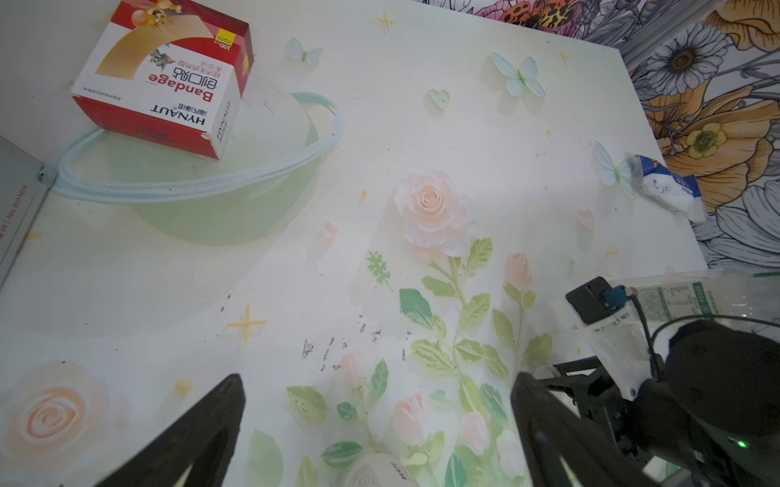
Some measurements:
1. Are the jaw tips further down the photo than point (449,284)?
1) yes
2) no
1
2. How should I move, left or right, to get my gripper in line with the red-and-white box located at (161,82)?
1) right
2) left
2
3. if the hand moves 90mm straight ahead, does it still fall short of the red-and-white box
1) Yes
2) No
1
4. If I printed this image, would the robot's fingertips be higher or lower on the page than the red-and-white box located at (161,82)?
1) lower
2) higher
1
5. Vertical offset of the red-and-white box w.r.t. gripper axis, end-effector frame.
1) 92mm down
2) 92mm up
2
